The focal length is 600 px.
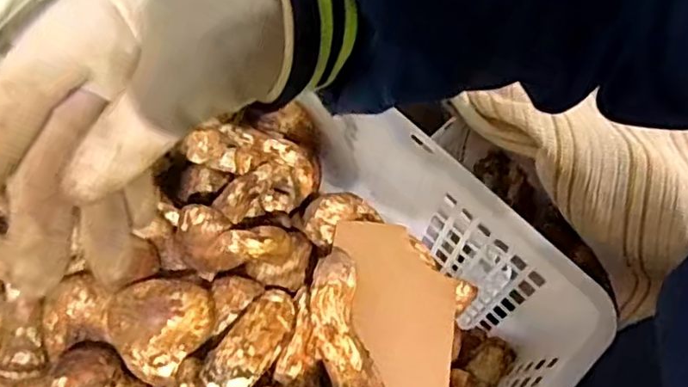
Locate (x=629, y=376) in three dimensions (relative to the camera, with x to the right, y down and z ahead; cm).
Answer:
(15.9, 10.2, 34.0)

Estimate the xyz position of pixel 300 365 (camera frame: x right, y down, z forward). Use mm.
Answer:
(-28, 110, 382)

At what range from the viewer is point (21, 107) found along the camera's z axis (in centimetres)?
19.0

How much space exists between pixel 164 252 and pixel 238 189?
6.7 centimetres

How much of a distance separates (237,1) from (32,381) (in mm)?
301

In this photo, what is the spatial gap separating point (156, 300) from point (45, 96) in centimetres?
20.1

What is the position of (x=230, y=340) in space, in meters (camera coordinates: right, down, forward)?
(-0.070, 0.091, 0.371)

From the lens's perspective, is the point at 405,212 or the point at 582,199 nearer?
the point at 405,212

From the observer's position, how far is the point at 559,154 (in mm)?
538

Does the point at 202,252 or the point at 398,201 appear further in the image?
the point at 398,201

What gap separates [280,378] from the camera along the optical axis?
0.374 m

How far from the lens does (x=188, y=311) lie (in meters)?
0.372

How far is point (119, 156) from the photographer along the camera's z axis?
0.199 metres

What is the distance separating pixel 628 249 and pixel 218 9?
495 millimetres

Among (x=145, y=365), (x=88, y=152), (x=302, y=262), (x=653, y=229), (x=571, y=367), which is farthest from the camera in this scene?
(x=653, y=229)

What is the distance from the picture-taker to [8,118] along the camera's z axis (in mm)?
188

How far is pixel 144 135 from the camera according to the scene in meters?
0.198

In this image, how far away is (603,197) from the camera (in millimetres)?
550

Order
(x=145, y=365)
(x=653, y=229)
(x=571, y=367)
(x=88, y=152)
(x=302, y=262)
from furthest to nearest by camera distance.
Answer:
(x=653, y=229), (x=302, y=262), (x=145, y=365), (x=571, y=367), (x=88, y=152)

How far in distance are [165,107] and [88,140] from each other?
29 millimetres

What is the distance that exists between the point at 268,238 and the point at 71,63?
0.219 m

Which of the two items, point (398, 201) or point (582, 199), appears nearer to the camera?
point (398, 201)

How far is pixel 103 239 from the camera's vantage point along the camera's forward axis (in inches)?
8.60
